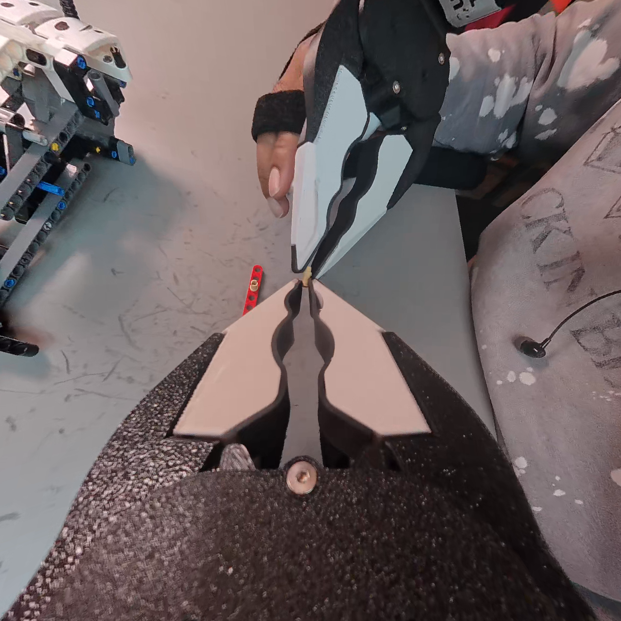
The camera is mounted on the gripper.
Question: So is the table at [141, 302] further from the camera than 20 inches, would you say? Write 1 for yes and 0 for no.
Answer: 0

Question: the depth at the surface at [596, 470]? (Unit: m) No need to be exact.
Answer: Around 0.16 meters.

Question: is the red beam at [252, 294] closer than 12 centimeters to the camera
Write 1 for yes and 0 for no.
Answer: 0

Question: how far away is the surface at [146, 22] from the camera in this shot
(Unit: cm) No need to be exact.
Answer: About 27 centimeters from the camera.

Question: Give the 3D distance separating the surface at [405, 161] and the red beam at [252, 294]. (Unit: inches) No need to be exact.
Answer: About 5 inches, straight-line.

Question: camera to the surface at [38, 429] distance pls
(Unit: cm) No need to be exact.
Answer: Somewhere near 14 centimeters.

